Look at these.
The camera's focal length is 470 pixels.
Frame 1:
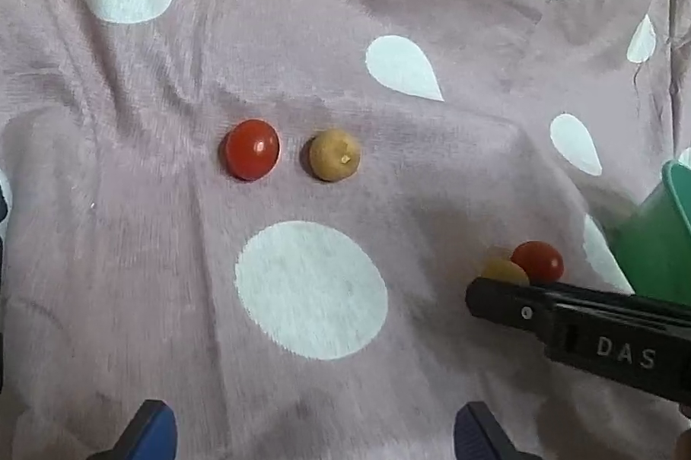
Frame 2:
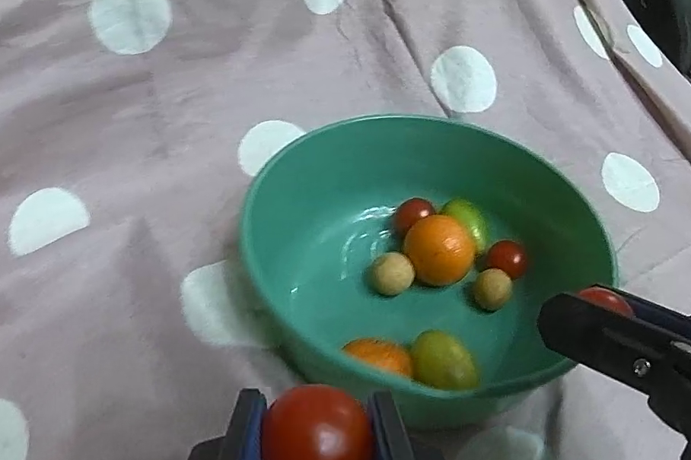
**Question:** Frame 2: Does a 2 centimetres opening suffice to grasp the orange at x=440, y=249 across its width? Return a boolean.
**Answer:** false

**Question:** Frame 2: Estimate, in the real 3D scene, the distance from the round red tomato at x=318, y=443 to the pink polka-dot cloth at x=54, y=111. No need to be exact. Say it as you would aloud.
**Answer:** thirty-three centimetres

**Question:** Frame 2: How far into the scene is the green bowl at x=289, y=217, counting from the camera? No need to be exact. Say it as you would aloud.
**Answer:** twenty-eight centimetres

